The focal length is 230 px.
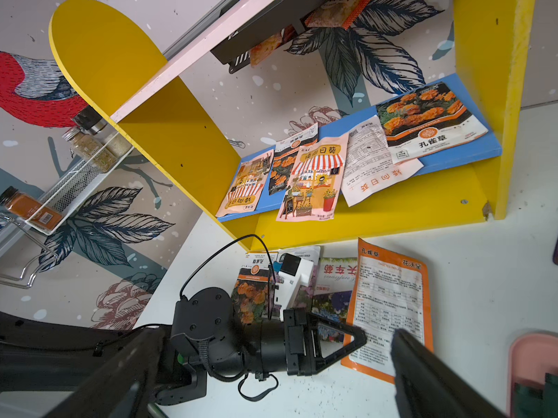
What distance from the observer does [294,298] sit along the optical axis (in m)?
0.335

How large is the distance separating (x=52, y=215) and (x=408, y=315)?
0.744m

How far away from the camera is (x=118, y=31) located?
40.3 centimetres

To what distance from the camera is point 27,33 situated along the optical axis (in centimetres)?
56.7

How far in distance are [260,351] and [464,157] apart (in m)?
0.347

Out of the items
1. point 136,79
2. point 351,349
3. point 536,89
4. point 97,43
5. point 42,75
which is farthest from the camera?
point 42,75

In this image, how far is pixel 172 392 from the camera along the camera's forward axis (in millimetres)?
270

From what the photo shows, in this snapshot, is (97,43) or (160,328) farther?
(97,43)

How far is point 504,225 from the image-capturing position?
37.3 cm

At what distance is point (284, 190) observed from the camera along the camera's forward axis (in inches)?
18.11

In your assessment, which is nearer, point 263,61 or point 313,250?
point 313,250

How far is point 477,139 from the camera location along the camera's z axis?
0.310 meters

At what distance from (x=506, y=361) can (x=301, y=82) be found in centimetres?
65.9

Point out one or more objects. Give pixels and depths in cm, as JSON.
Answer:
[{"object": "orange-bordered marigold seed bag", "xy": [389, 300], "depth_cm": 37.4}]

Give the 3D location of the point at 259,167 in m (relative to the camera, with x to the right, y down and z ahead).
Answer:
(-0.047, -0.094, 0.562)

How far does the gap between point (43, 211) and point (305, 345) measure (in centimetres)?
62.0

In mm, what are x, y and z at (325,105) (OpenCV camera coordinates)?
(133, -282, 684)

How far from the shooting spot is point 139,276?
76.4 cm
